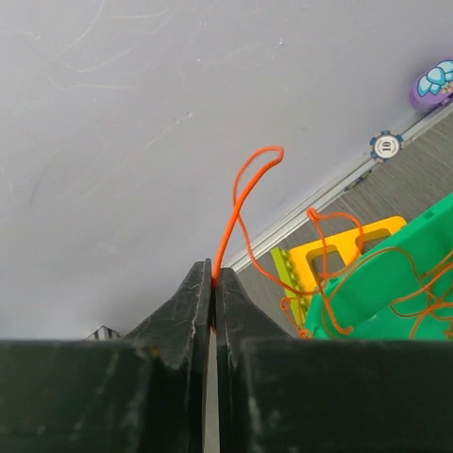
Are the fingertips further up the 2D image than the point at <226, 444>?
yes
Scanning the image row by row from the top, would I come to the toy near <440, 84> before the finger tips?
yes
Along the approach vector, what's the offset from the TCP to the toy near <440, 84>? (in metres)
about 0.336 metres
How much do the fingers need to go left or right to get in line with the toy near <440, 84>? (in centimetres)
25.0 centimetres right
